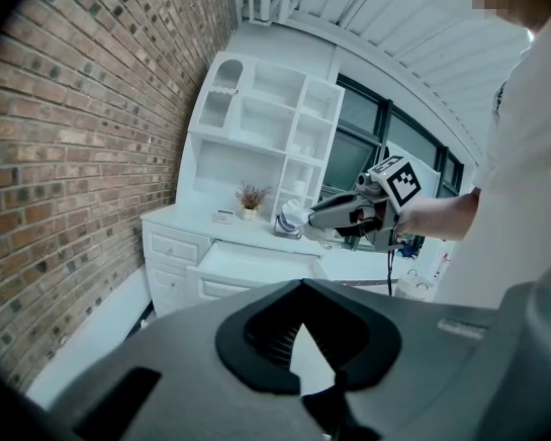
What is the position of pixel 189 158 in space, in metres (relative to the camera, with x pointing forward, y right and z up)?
(1.005, -0.638, 0.440)

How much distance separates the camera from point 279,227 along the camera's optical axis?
893mm

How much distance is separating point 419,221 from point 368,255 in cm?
195.0

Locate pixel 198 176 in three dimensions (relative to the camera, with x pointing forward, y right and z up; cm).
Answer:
(121.9, -66.1, 36.3)

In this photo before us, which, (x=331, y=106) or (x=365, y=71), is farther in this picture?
(x=365, y=71)

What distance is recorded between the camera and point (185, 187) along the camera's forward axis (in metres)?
1.081

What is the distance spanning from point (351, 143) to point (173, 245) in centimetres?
202.8

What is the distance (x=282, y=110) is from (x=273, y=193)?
63.2 centimetres

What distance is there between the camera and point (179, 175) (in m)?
0.957

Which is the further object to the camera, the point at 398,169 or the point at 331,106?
the point at 331,106

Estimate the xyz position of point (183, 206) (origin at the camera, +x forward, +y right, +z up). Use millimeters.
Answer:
(981, -631, 84)

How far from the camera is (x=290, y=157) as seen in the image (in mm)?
991

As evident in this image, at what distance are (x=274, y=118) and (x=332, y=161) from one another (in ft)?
3.022

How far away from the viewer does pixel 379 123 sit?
61.31 inches

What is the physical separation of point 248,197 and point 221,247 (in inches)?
16.02

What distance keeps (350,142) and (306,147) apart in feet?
3.174

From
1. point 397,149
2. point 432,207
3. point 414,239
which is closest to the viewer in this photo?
point 432,207

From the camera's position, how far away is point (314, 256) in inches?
32.74

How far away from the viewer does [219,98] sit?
862mm

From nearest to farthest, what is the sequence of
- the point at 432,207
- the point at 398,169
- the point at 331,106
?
the point at 398,169
the point at 432,207
the point at 331,106

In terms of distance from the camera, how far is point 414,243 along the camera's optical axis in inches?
83.21

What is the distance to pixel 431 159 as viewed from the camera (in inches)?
68.89

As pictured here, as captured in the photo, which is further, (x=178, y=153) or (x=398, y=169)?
(x=178, y=153)
